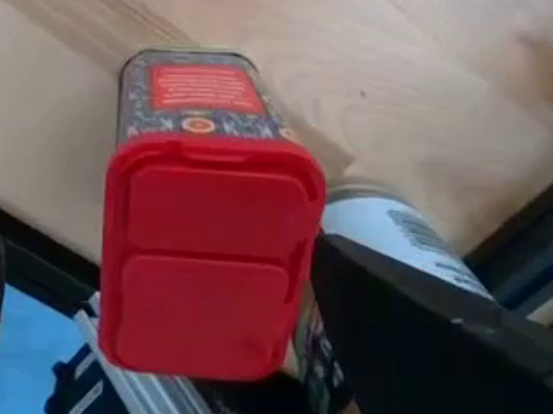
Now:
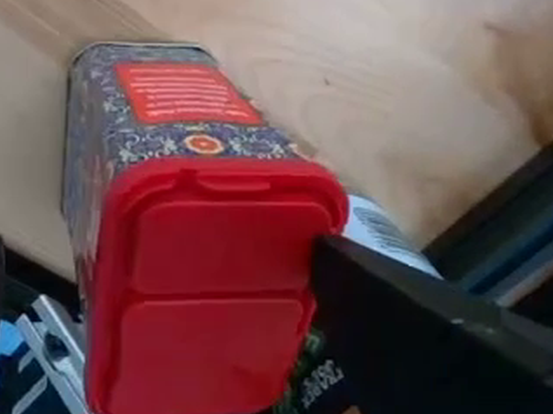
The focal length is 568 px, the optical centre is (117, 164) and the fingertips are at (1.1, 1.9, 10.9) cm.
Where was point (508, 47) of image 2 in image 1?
[544, 58]
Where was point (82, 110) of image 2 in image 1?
[123, 110]
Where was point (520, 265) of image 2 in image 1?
out of view
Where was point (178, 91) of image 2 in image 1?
[197, 85]
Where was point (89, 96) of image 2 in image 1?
[125, 94]
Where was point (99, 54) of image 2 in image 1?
[143, 58]
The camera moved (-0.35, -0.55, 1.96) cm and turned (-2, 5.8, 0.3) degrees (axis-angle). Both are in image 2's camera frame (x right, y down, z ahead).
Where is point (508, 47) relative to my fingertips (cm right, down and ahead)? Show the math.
Match in image 1: (544, 58)
Lens distortion: small
Corrected for the turn = (544, 58) rotated by (2, -5.8, -0.3) degrees = (462, 43)
Disparity in x = 462 - 508 = -46 px
Pixels from centre = 462 - 117 = 345 px
Depth = (focal length * move right - pixels from centre * move ahead) / disparity = (568 * (-0.35) - 345 * 1.96) / (-46) = (-198.8 - 676.2) / (-46) = -875 / (-46) = 19.0 cm
Right of the camera = (x - centre x) * depth / focal length = (508 - 117) * 19.0 / 568 = 13.1 cm
Down from the camera = (y - centre y) * depth / focal length = (47 - 164) * 19.0 / 568 = -3.9 cm
Offset = (right, down, depth) - fingertips = (13.1, -3.9, 19.0) - (1.1, 1.9, 10.9) = (12.0, -5.8, 8.1) cm
Between the fingers? no
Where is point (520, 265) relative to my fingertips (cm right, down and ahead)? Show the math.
Match in image 1: out of view, so can't triangulate
Estimated depth ≈ 20.9 cm
Right of the camera ≈ 15.0 cm
Down from the camera ≈ 3.8 cm
Offset = (right, down, depth) - fingertips = (15.0, 3.8, 20.9) - (1.1, 1.9, 10.9) = (13.9, 1.9, 10.0) cm
Between the fingers? no
